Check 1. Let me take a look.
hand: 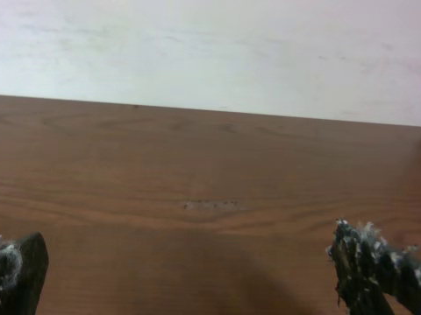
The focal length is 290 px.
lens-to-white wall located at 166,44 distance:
54.3 cm
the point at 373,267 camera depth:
8.1 cm
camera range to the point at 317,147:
54.0 cm
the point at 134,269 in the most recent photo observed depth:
27.1 cm
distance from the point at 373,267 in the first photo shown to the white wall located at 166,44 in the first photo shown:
54.0 cm
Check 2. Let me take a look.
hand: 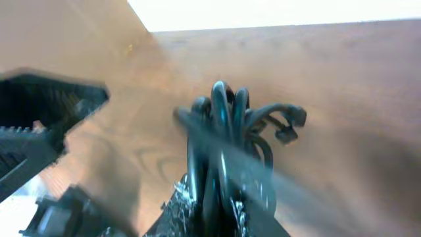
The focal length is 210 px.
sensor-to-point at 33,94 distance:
18.1 cm
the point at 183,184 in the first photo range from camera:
39.5 cm
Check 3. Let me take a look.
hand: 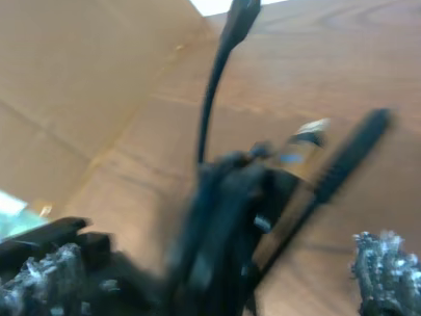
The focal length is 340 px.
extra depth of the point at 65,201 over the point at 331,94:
40.4 cm
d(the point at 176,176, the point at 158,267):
20.2 cm
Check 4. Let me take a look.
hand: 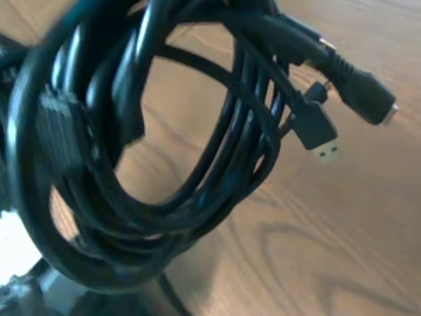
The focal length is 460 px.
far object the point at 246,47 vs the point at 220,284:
the point at 220,284
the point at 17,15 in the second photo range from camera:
71.7 cm
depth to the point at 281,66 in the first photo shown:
58.7 cm
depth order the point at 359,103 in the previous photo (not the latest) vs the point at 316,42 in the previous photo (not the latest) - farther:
the point at 316,42 in the previous photo (not the latest)
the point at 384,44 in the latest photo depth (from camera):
69.9 cm
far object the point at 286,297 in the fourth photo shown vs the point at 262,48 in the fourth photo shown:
the point at 286,297 in the fourth photo shown
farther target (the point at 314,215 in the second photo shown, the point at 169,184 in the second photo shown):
the point at 169,184 in the second photo shown
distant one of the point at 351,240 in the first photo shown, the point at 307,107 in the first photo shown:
the point at 307,107 in the first photo shown
